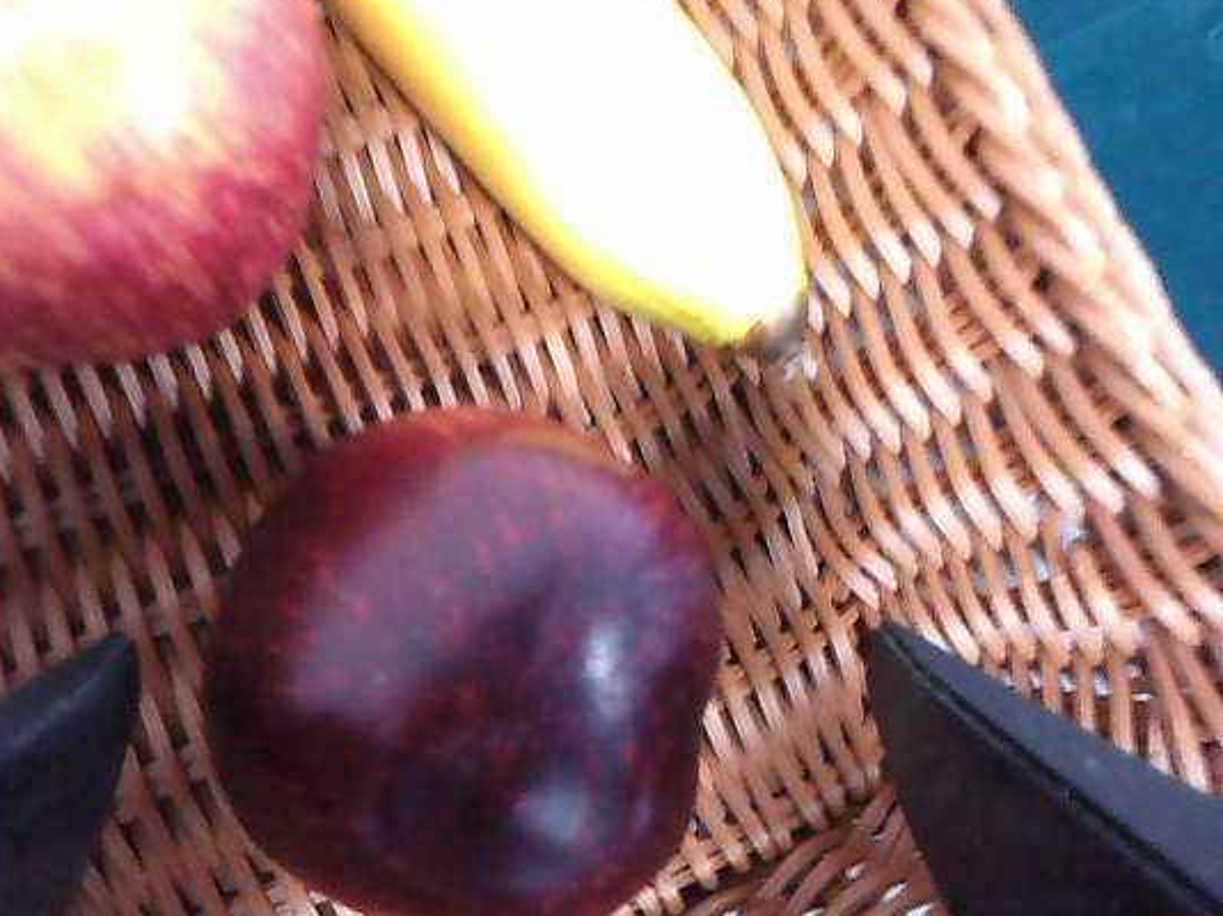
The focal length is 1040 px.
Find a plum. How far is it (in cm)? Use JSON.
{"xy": [461, 672], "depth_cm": 10.6}
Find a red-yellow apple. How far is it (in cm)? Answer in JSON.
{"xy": [33, 95], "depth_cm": 10.3}
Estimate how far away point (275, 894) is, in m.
0.155
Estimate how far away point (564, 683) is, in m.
0.108
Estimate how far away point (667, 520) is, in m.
0.121
